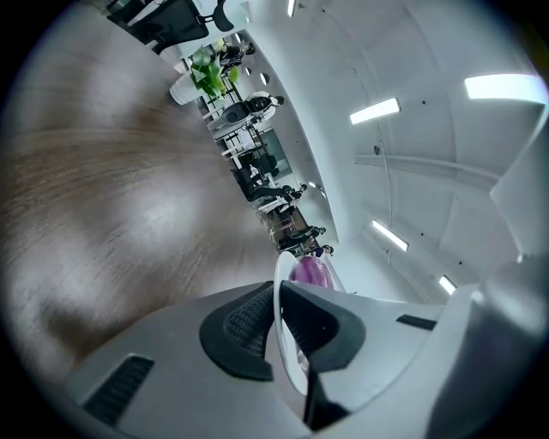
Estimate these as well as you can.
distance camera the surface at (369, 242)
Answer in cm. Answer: 416.6 cm
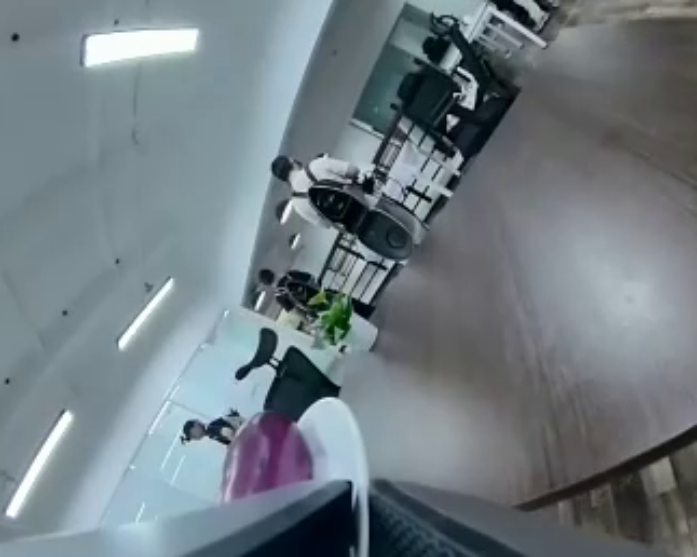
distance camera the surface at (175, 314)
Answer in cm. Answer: 494.2 cm
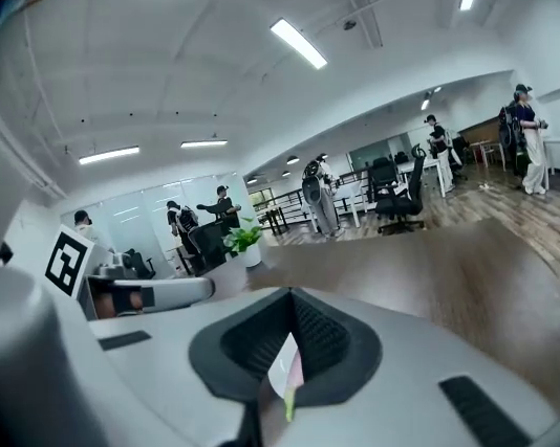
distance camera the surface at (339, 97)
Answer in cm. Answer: 274.0 cm
